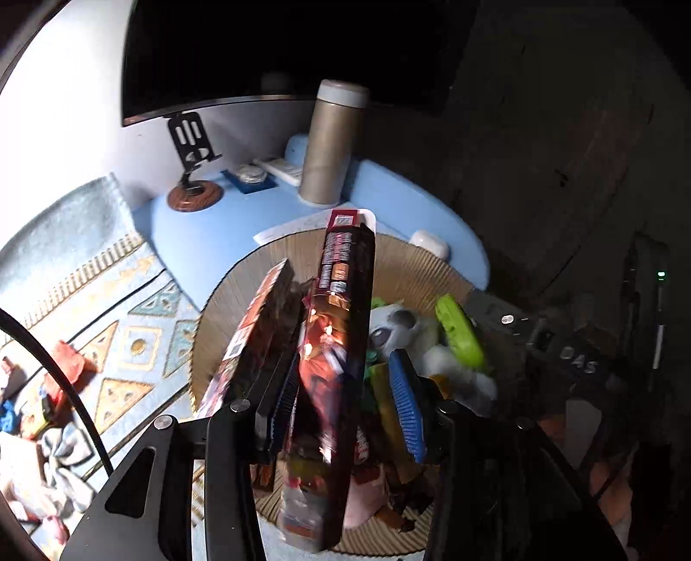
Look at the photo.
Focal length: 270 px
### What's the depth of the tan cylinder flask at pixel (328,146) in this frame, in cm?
32.7

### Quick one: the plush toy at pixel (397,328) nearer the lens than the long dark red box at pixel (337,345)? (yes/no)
No.

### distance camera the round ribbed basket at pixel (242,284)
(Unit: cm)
17.9

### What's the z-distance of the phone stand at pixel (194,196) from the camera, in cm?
33.3

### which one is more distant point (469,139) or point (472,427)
point (469,139)

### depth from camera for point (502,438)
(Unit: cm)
6.1

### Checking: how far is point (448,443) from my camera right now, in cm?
6.2

